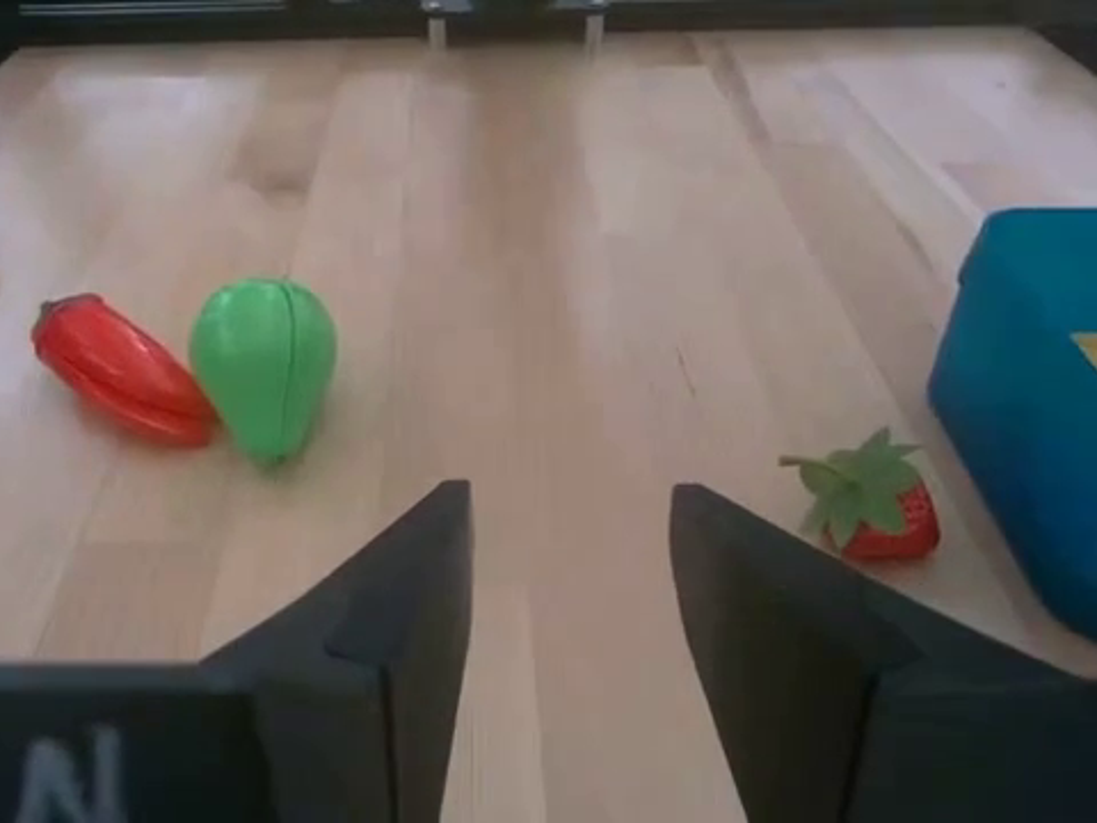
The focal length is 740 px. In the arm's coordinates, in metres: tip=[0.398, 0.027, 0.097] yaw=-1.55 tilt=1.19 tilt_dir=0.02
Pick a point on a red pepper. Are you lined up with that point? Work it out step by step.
Red pepper: pixel (117, 369)
Spot straight below the gripper: (538, 802)
Gap right in the picture ~ -0.144 m
Gap up in the picture ~ 0.133 m
Picture right, in the arm's axes = (cos(yaw), sin(yaw)) = (cos(-1.55), sin(-1.55)) = (0.021, -1.000)
Picture up, in the arm's axes = (-sin(yaw), cos(yaw)) = (1.000, 0.021)
Move = gap right * picture right + gap up * picture up = -0.144 * (0.021, -1.000) + 0.133 * (1.000, 0.021) = (0.130, 0.147) m
Goal = tip + move = (0.398, 0.027) + (0.130, 0.147) = (0.528, 0.174) m
Length of the move = sqrt(0.130**2 + 0.147**2) = 0.196 m
Lined up (within 0.02 m)? 0.196 >= 0.02, so no
